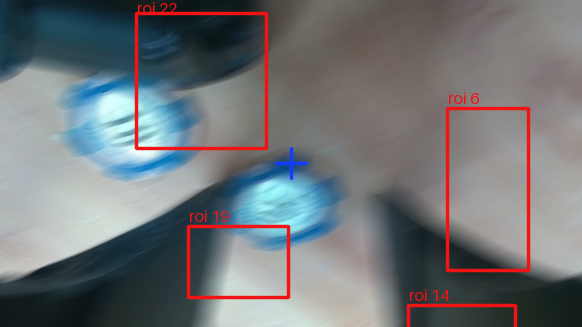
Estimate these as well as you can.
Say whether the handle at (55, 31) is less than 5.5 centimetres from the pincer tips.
no
